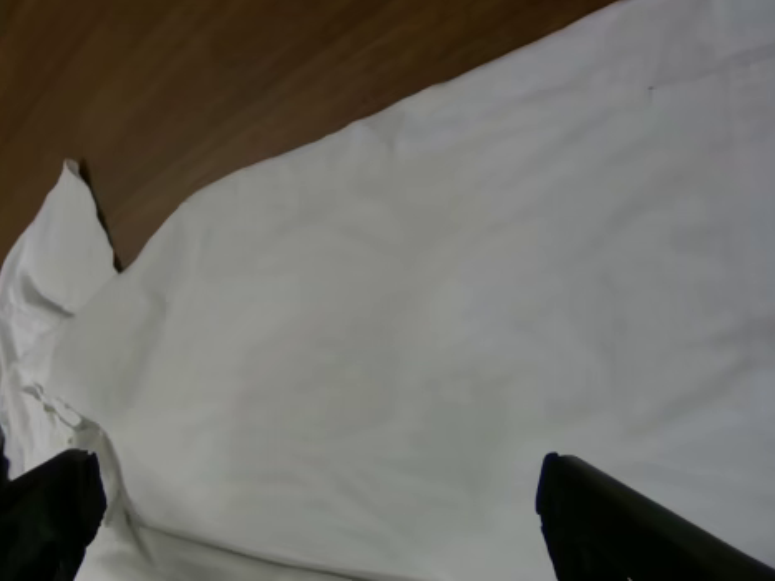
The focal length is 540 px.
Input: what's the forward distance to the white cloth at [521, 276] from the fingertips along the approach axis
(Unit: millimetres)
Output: 142
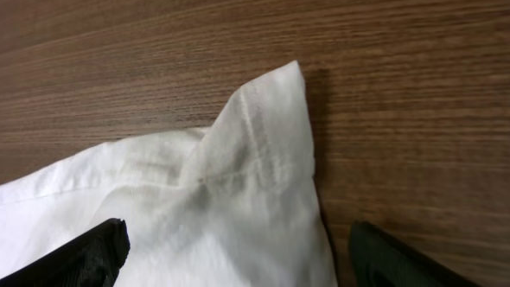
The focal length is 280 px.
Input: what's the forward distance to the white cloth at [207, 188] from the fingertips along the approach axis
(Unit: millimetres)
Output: 35
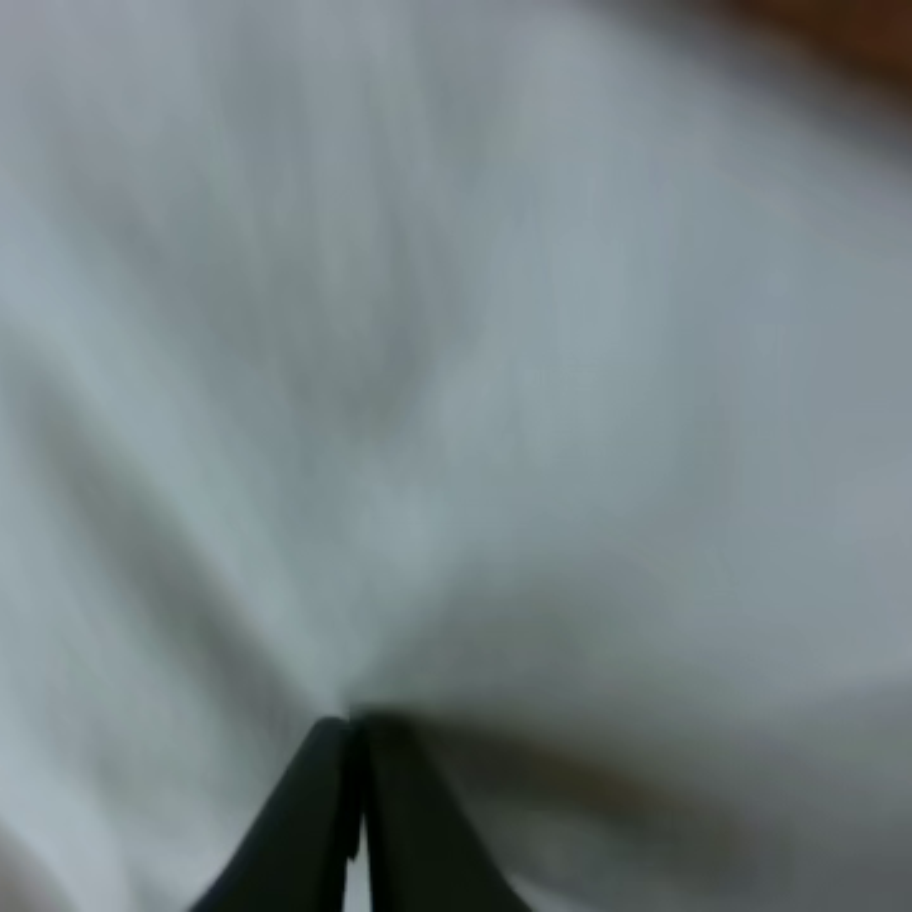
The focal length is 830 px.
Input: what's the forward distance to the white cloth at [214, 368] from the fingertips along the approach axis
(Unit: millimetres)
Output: 27
